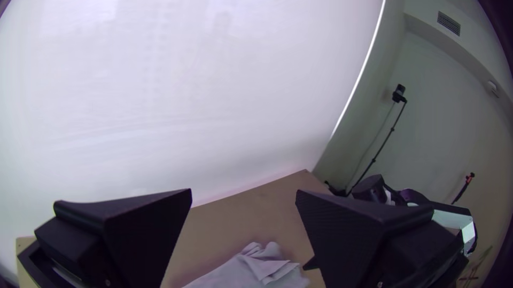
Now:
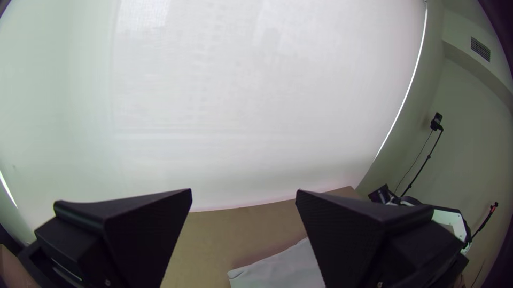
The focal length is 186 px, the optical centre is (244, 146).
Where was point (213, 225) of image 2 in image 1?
hidden
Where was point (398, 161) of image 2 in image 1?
[358, 136]
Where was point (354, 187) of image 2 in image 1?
[310, 170]
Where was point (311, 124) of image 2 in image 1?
[241, 106]
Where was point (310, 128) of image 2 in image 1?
[242, 111]
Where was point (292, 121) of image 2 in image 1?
[213, 105]
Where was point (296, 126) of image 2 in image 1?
[220, 110]
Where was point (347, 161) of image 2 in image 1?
[298, 143]
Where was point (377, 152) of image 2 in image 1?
[333, 129]
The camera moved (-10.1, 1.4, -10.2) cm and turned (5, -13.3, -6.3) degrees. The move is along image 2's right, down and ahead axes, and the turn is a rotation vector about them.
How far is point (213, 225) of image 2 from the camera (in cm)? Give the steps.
Same point in image 1: hidden, so can't triangulate
Depth by eye ≈ 51.1 cm
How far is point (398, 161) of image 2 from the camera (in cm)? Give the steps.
Same point in image 1: (358, 136)
Lens distortion: too large to triangulate
Depth by eye ≈ 121.5 cm
